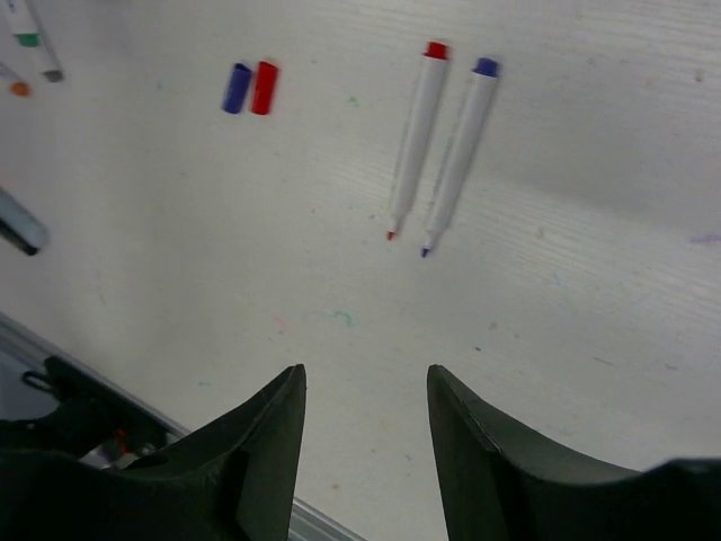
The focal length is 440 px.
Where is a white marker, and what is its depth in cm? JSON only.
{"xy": [484, 78], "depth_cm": 21.5}
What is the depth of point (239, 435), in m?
0.087
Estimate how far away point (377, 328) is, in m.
0.313
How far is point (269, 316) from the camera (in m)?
0.357
